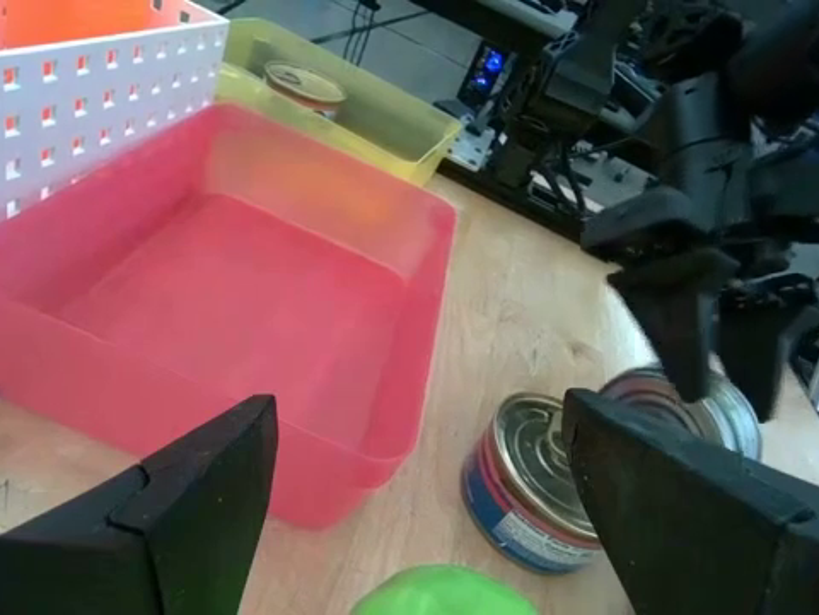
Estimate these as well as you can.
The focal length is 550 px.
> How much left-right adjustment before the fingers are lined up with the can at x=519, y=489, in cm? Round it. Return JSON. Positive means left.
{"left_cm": -6}
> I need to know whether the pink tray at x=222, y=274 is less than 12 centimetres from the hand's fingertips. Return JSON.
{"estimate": false}
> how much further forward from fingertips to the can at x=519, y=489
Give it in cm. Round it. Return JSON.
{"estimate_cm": 11}
